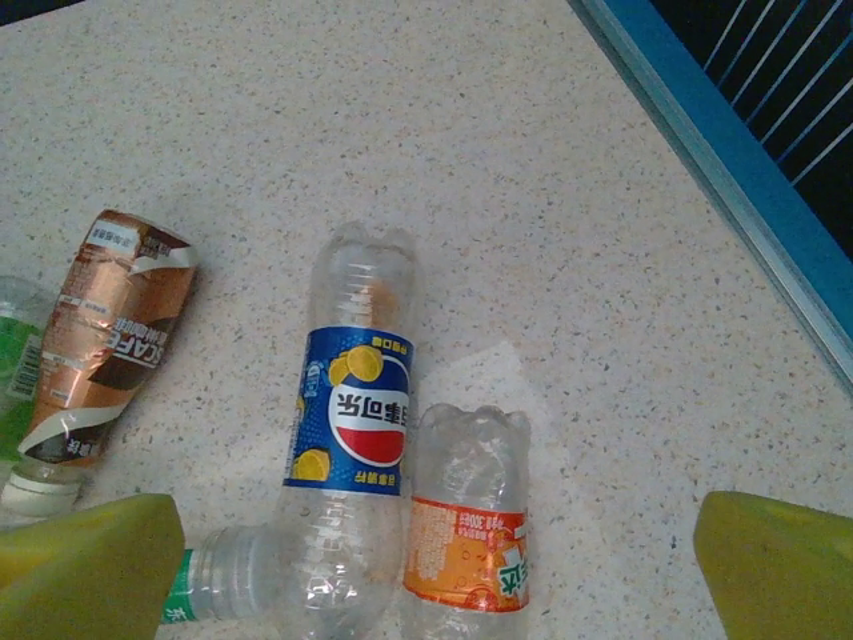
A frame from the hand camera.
Q: Is it the blue-labelled bottle near column 353, row 427 or the copper-labelled bottle near column 113, row 334 that is closer to the gripper's fingertips?
A: The blue-labelled bottle.
Q: Along the horizontal axis, is the gripper to the left of the orange-labelled bottle near column 467, row 534?
A: Yes.
Q: what vertical direction in the picture gets the gripper away from the orange-labelled bottle near column 467, row 534, down or up?
A: Up.
